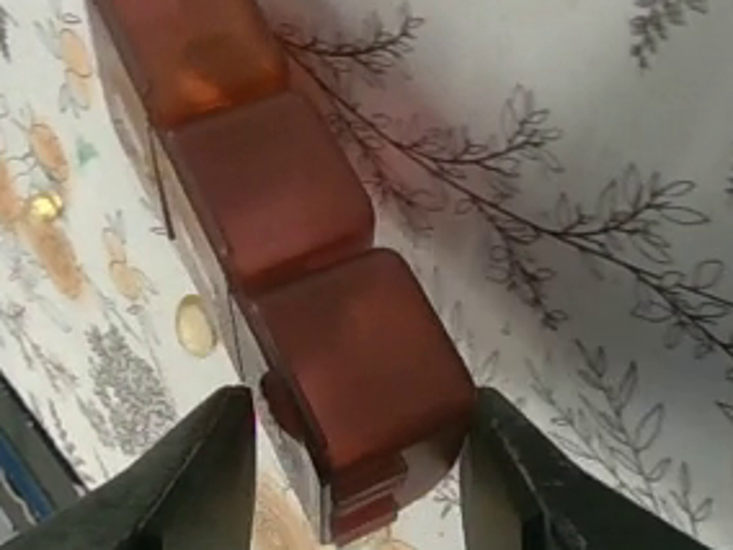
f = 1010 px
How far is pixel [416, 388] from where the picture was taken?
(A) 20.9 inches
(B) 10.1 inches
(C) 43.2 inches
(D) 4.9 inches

(D) 4.9 inches

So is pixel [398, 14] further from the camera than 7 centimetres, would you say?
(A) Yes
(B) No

(A) Yes

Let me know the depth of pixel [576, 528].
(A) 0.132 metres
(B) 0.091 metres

(B) 0.091 metres

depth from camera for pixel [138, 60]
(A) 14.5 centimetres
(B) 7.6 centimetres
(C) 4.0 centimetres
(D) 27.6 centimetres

(A) 14.5 centimetres

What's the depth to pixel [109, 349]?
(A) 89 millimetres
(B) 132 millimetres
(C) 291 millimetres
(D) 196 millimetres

(C) 291 millimetres

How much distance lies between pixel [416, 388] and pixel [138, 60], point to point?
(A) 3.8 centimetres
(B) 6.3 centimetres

(B) 6.3 centimetres

